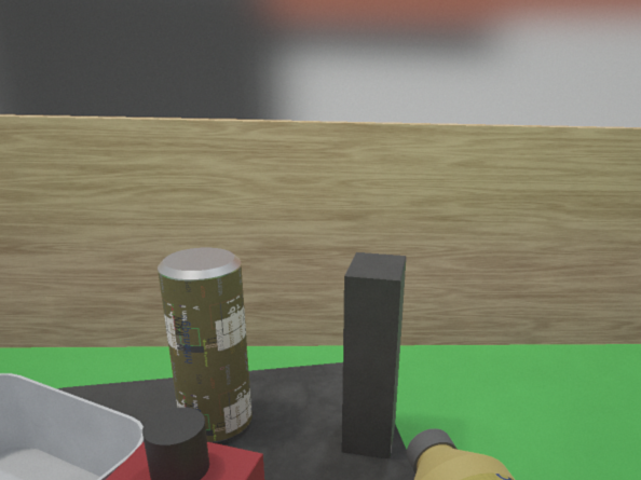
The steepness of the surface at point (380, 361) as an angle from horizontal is 90 degrees.
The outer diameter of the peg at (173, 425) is 3 centimetres.
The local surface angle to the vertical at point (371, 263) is 90 degrees.
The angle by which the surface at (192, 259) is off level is 0 degrees.
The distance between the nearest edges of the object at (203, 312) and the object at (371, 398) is 7 centimetres.
